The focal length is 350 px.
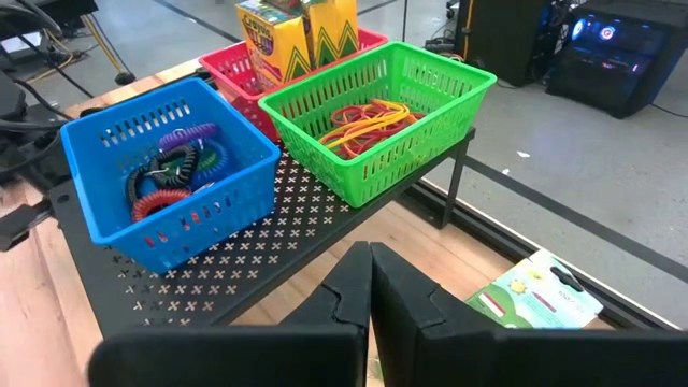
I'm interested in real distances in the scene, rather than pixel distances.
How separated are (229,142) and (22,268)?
0.346m

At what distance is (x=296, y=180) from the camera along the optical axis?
28.6cm

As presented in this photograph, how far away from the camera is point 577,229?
1397mm

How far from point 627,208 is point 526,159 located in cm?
45.3

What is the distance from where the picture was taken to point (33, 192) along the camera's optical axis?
513 millimetres

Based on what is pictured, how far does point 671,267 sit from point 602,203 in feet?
1.082

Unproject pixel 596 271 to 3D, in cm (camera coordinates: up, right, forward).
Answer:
(-27.7, 93.4, 126.3)

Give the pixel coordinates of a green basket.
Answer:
(371, 113)

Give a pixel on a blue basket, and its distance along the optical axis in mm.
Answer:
[161, 177], 262 mm

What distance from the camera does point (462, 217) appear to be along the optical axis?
397 millimetres

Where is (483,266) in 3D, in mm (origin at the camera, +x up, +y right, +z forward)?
(-75, 153, 373)

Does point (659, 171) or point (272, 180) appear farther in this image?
point (659, 171)

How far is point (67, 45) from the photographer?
128.32 inches

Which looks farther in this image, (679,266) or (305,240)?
(679,266)

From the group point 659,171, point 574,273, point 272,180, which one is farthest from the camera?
point 659,171

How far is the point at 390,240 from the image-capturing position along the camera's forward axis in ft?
1.334

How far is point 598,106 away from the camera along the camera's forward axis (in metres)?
1.957

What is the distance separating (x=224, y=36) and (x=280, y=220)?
3428 mm

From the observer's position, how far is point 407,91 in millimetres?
334
